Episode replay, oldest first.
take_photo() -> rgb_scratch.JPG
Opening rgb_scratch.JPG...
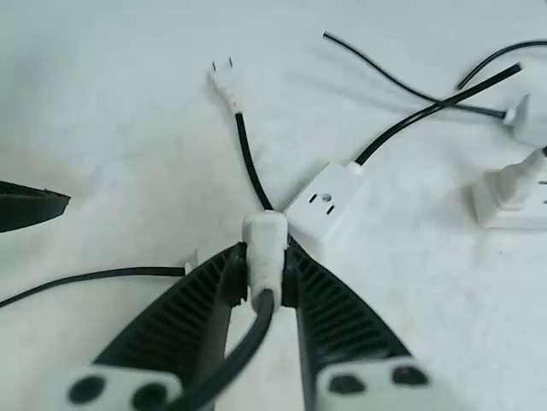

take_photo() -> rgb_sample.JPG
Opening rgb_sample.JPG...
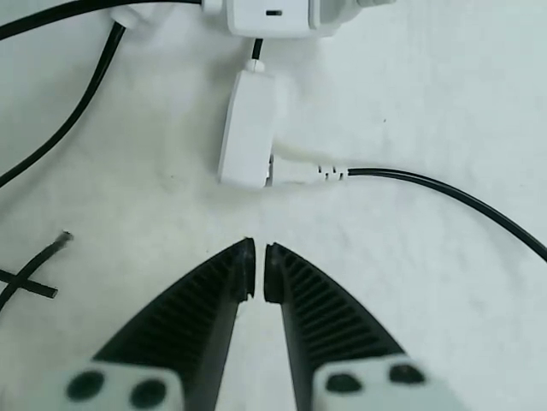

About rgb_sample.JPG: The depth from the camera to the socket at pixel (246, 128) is 16 cm.
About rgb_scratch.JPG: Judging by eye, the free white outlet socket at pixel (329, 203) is 23 cm from the camera.
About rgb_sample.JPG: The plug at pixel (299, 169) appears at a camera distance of 17 cm.
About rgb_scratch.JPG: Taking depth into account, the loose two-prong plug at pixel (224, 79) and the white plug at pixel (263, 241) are 21 cm apart.
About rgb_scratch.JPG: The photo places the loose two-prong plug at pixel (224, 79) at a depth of 30 cm.
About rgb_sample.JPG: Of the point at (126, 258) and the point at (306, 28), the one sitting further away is the point at (126, 258).
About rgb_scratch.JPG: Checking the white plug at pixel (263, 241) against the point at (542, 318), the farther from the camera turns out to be the point at (542, 318).
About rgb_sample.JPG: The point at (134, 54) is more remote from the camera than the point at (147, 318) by 9 cm.
